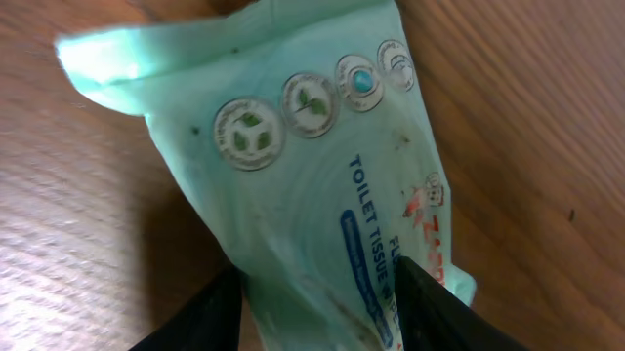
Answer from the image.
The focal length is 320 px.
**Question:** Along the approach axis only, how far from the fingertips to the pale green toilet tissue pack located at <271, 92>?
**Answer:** 0.5 inches

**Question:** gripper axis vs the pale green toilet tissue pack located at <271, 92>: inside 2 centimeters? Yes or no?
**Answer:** No

